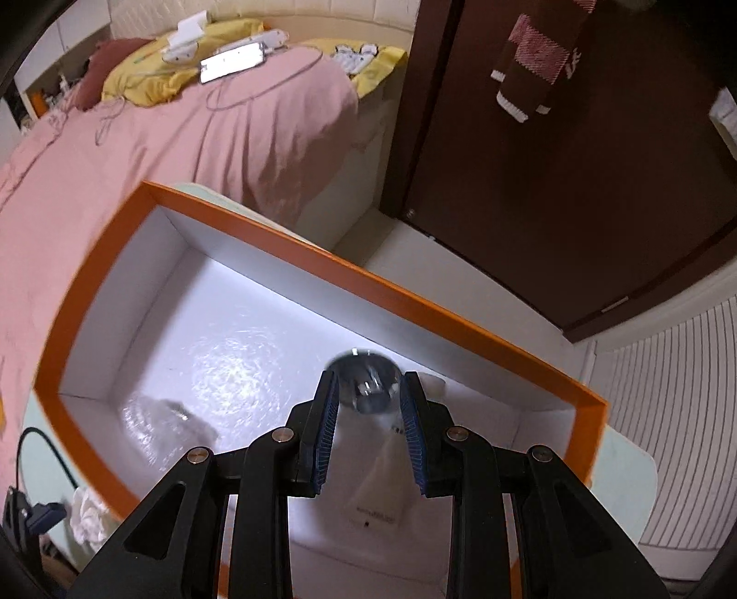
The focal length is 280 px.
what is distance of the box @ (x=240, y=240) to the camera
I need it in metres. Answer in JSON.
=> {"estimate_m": 0.110}
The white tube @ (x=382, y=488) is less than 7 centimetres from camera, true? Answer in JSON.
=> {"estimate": false}
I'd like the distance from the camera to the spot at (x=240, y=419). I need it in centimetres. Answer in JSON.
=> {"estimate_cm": 12.8}
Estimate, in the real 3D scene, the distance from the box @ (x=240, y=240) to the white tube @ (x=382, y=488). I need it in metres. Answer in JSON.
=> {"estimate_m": 0.135}
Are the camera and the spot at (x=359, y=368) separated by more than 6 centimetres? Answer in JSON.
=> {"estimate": true}
